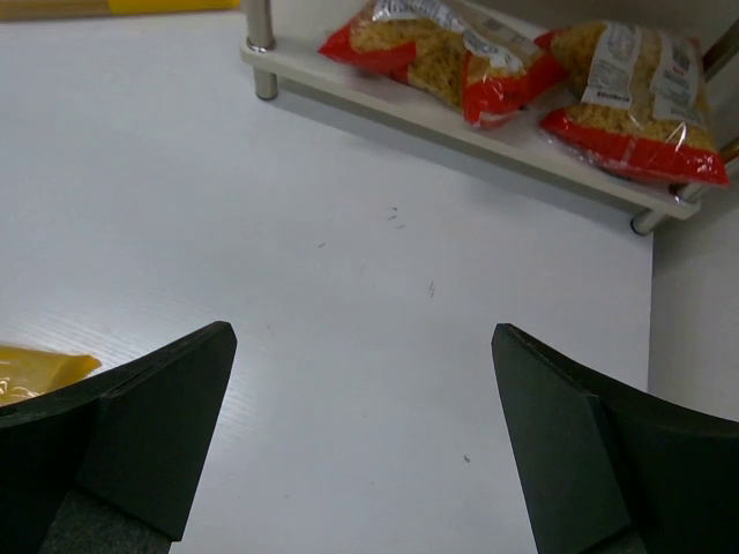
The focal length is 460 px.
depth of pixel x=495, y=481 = 15 in
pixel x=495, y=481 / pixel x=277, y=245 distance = 12 in
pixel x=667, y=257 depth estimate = 20 in
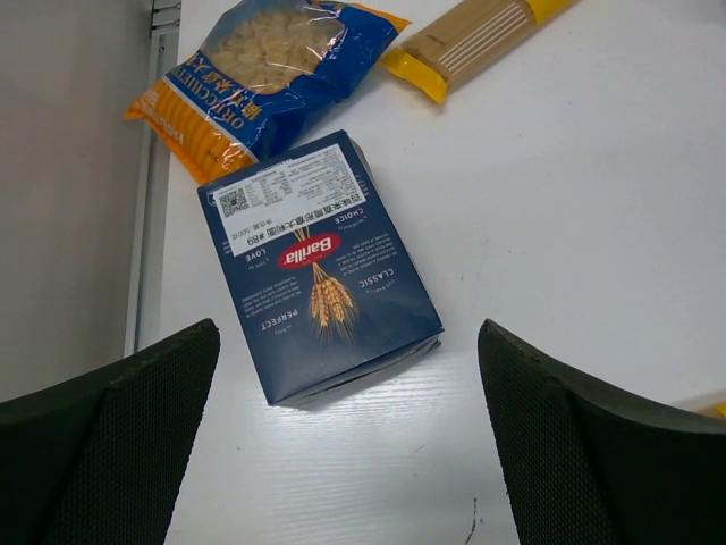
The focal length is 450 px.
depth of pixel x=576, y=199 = 16 in
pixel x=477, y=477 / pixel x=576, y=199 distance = 10 in
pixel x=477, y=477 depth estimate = 14 in
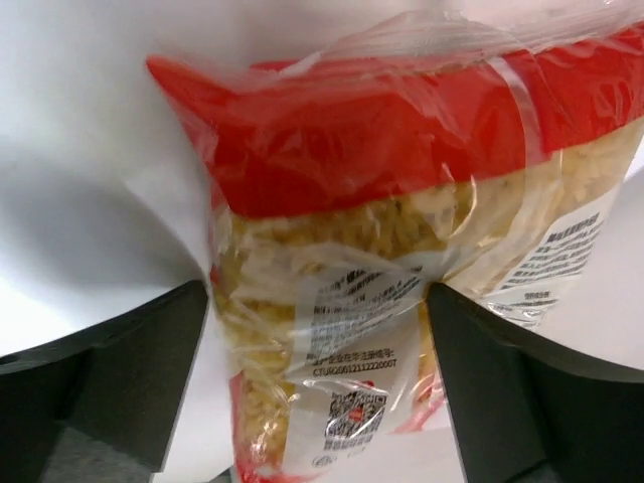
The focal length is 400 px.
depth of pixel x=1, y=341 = 5 in
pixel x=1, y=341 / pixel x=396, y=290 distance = 5 in
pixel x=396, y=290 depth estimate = 5 in
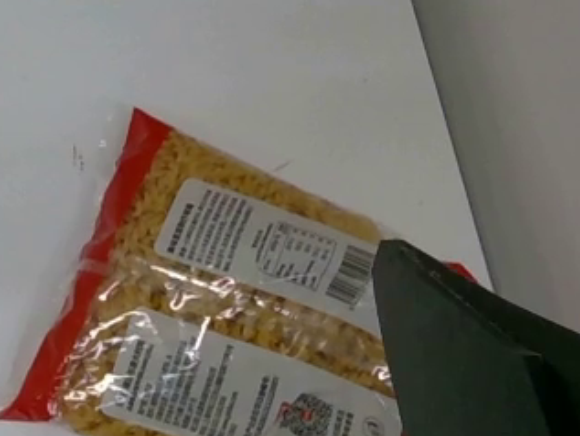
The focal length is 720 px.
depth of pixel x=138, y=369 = 13 in
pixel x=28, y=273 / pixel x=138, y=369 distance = 4 in
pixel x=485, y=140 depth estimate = 19 in
